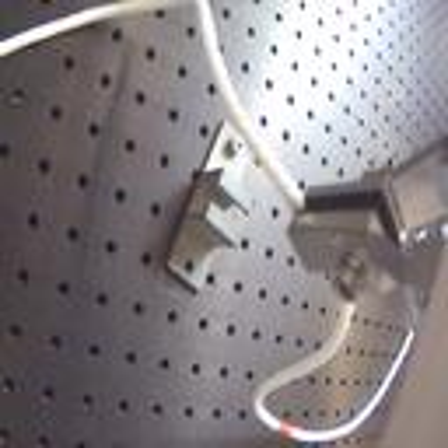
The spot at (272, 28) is 0.0 centimetres above the table.
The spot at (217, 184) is 2.5 centimetres above the table.
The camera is 21.7 centimetres above the table.
